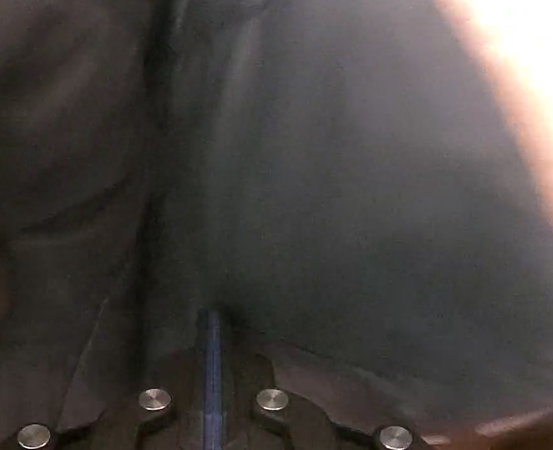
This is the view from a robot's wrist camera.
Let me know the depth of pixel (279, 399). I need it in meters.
0.078 m
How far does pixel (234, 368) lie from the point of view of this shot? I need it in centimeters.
9.4 cm
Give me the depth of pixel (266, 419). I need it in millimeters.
73 mm
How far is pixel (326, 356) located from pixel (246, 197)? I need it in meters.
0.053 m
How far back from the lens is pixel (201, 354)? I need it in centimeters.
9.8 cm
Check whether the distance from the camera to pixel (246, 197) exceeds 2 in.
yes
